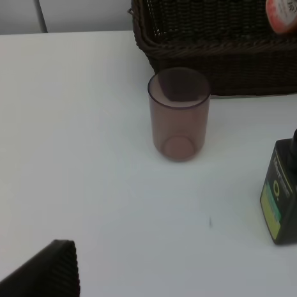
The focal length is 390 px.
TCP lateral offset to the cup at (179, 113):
1.1 cm to the left.
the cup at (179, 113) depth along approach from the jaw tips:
28.5 cm.
